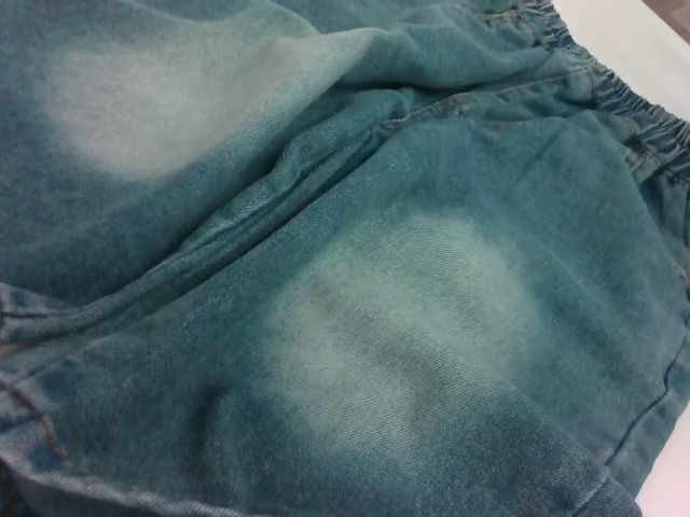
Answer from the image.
Q: Which of the spot at 566,111 and the faded leg fronts at 410,312 is the camera farther from? Answer in a sentence.
A: The spot at 566,111 is further.
Q: Please report the distance between the lens and the spot at 33,209. (Unit: cm) Tell me briefly.
A: Looks like 23.3 cm.
Q: Determine whether the spot at 399,366 or the spot at 400,52 is closer to the camera. Tell me briefly.
A: Closer: the spot at 399,366
Q: Estimate, in the real 3D scene, the distance from the faded leg fronts at 410,312 to the spot at 400,52. (Unit: cm) Answer in a sentence.
A: They're about 14.4 cm apart.
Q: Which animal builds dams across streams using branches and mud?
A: The beaver builds dams across streams using branches and mud.
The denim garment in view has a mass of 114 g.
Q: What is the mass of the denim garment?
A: 114 g
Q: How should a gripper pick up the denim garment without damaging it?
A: It should pinch a raised fold of the fabric gently and lift slowly so that the stitching is not strained.
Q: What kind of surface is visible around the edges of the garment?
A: The garment is lying on a plain white surface.
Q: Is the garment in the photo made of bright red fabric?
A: No, the fabric is blue denim.
